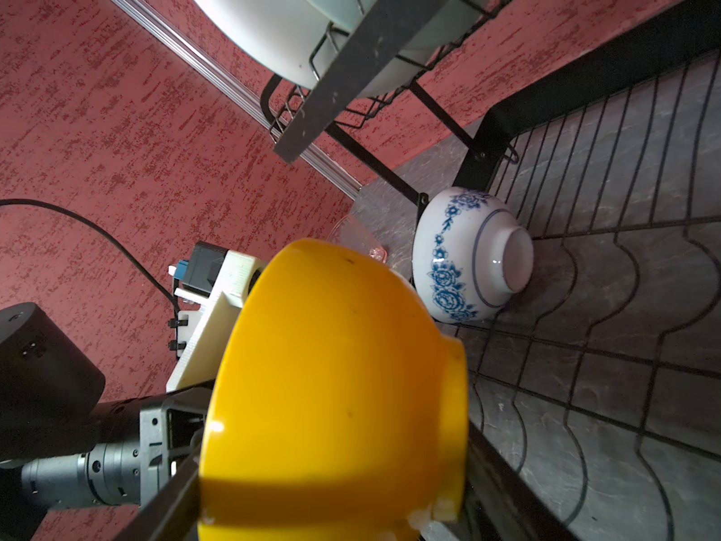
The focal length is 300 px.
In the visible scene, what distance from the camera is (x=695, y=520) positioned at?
0.543 ft

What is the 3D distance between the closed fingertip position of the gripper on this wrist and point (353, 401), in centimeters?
3.2

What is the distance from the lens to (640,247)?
0.224m

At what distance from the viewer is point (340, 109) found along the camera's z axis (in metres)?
0.154

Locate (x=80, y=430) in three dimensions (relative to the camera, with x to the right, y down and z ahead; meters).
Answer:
(-0.153, 0.082, 0.157)

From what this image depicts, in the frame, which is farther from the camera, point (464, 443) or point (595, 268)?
point (595, 268)

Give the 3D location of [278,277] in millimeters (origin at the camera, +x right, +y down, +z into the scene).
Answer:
(-23, 2, 83)

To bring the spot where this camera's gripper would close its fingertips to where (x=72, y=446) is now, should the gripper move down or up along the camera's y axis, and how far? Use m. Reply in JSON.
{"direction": "down", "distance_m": 0.040}

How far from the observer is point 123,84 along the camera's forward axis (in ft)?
1.994

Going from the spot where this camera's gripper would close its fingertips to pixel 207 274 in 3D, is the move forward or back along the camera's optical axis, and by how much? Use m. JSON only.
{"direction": "forward", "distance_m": 0.085}

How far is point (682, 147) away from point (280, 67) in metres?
0.287

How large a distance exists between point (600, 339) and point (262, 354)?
0.234m

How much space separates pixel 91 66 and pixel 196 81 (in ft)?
0.652

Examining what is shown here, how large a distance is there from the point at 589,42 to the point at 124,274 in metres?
0.854

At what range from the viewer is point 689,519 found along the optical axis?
6.57 inches

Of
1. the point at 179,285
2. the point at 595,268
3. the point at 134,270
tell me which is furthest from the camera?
the point at 134,270

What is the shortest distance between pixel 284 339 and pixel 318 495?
32 mm

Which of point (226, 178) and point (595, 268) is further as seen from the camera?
point (226, 178)

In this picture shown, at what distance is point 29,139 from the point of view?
0.524m

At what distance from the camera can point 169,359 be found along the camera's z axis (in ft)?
2.050

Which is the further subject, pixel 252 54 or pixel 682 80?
pixel 682 80

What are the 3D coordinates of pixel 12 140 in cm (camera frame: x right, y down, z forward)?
(-64.6, -22.5, 51.0)

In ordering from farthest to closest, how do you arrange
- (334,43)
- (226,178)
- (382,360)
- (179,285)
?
(226,178) → (179,285) → (334,43) → (382,360)

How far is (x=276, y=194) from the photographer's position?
0.776 metres

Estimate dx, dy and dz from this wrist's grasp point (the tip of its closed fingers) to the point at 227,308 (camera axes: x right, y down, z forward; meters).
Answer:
(-0.074, -0.027, 0.086)

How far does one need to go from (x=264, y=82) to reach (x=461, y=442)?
79.7cm

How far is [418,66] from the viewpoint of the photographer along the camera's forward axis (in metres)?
0.190
